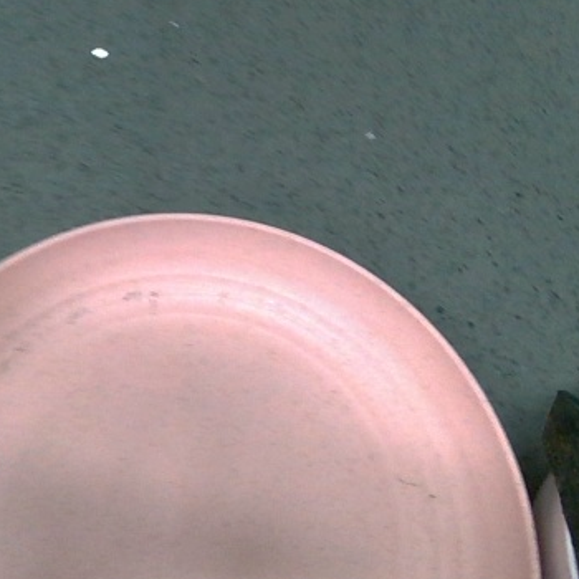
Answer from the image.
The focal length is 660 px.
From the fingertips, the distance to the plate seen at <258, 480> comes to 146 mm.
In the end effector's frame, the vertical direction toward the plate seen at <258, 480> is down.
